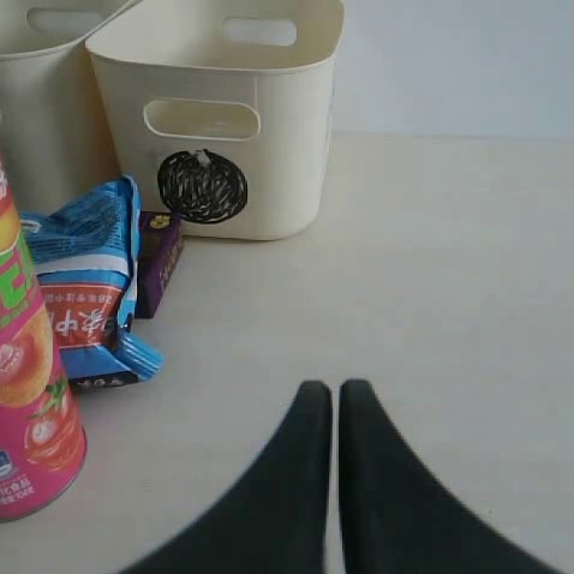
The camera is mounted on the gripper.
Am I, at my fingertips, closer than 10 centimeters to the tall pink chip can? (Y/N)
N
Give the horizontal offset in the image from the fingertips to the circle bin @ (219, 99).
left: 7.9 centimeters
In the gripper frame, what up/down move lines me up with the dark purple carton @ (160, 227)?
down: 5.5 centimeters
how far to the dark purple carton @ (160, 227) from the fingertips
about 34.3 centimeters
